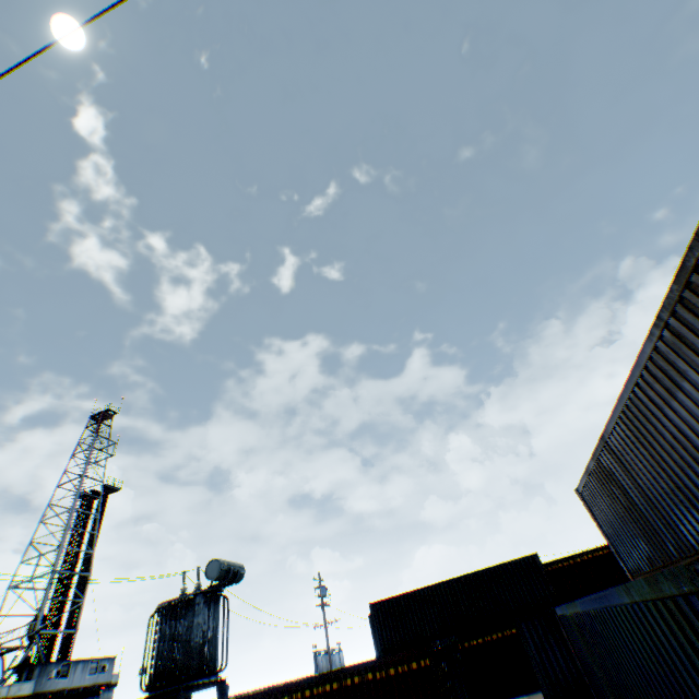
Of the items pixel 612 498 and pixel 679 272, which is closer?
pixel 679 272

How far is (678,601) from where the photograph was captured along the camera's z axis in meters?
2.96

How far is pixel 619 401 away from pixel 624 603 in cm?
448

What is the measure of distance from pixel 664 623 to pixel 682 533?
5568 mm

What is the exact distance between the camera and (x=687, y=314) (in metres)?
4.93

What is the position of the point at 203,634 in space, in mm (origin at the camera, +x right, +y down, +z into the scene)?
(-5648, 11022, 13539)

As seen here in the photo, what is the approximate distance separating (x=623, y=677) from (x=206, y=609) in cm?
1406

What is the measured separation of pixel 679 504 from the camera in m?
6.91

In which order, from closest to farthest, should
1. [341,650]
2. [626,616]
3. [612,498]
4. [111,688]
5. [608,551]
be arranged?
[626,616]
[612,498]
[608,551]
[111,688]
[341,650]

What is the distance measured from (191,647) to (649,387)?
56.3 feet

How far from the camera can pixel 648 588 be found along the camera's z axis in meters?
3.43

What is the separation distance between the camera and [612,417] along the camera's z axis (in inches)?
319

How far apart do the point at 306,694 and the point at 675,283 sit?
707 inches

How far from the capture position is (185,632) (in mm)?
13719

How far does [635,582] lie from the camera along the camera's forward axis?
12.1 feet

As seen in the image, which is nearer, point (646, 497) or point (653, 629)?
point (653, 629)

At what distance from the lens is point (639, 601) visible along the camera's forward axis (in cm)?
379

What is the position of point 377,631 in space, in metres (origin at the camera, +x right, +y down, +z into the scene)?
(1.91, 19.36, 23.97)

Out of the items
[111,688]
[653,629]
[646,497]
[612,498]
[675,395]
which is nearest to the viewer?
[653,629]

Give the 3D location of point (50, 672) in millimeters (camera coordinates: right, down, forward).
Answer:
(-23464, 25351, 27453)

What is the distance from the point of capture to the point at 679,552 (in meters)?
7.62

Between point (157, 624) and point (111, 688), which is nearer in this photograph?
point (157, 624)

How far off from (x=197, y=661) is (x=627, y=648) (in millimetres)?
14522
